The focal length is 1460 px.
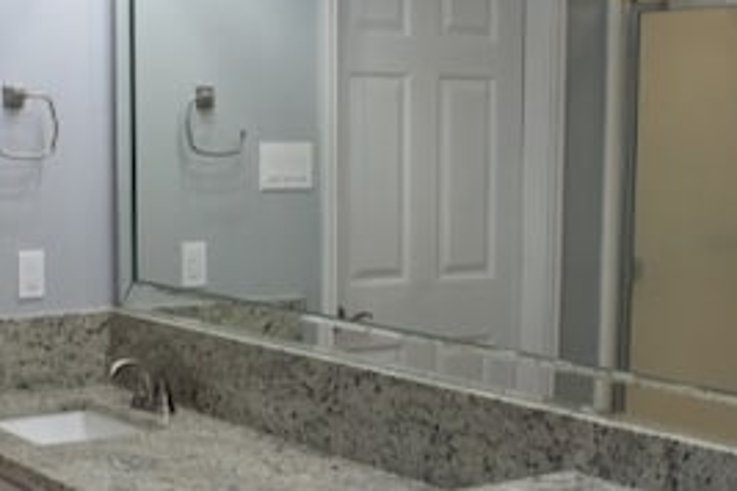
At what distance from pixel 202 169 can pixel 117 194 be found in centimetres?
27

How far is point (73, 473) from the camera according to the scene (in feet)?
8.78

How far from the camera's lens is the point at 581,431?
7.79 feet

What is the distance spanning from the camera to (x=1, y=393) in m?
3.36

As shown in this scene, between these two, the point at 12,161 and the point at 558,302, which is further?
the point at 12,161

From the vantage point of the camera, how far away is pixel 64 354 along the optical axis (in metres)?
3.46

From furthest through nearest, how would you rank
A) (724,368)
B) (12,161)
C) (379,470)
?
(12,161)
(379,470)
(724,368)

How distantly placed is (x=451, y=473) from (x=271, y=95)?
100cm

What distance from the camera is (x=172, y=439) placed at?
299cm

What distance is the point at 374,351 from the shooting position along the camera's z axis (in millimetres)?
2885

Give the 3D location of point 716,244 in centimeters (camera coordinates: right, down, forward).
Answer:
(53, 0, 225)

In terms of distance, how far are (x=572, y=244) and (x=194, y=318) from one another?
114 centimetres

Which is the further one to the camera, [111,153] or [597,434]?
[111,153]

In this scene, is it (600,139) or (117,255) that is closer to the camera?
(600,139)

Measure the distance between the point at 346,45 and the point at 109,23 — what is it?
2.54ft

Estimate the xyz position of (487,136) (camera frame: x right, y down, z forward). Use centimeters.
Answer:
(22, -20, 270)

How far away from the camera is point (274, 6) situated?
3165 millimetres

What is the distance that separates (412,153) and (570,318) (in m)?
0.58

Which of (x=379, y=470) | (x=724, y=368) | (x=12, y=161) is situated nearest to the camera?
(x=724, y=368)

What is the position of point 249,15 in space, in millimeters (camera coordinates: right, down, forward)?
(-263, -507, 3240)

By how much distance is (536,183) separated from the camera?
102 inches

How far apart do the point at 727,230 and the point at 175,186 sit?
1550 millimetres

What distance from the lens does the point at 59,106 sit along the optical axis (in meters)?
3.41
